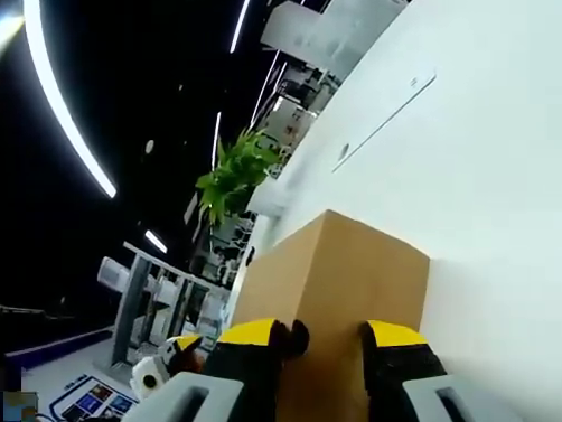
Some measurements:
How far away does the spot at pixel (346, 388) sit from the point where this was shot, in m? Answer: 0.096 m
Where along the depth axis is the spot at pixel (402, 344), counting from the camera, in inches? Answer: 3.1 in
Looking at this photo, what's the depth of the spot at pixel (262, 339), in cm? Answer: 9.2 cm
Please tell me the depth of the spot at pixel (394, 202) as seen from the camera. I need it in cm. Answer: 23.3 cm
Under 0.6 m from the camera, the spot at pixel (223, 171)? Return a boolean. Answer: False
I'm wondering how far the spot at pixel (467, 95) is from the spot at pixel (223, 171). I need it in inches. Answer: 29.1 in
